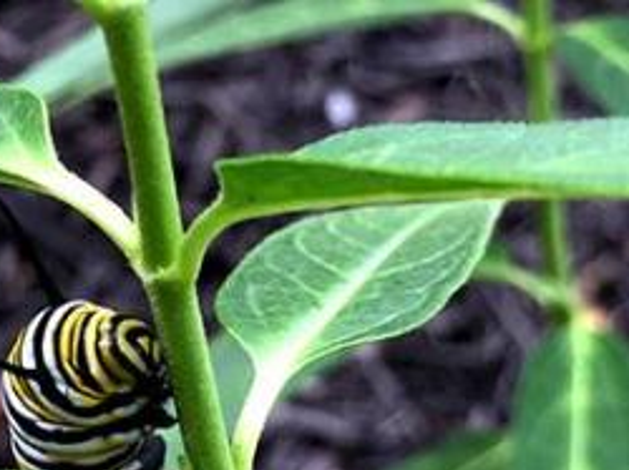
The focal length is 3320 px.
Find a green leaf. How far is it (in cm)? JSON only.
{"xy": [343, 287], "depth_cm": 20.6}
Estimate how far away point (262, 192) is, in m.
0.167
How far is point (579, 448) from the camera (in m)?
0.269
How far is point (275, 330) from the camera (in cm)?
20.1
